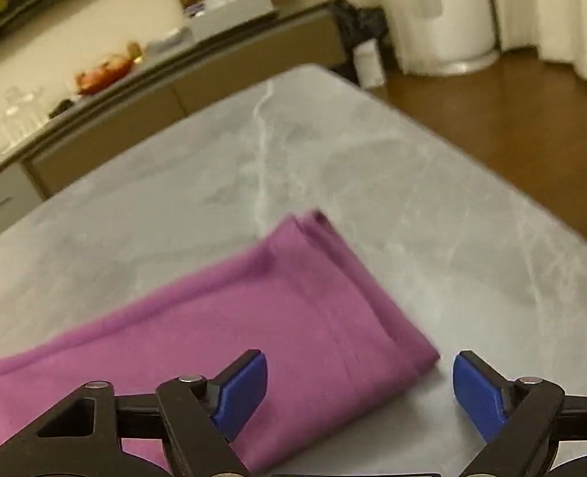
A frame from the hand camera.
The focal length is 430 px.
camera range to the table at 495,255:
21.7 cm.
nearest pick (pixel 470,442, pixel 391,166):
Pixel 470,442.
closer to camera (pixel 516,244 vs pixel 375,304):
Pixel 375,304.
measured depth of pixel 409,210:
27.3 cm.
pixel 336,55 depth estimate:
146.6 cm.
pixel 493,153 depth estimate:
115.5 cm.
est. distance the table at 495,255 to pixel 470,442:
10.9 cm.
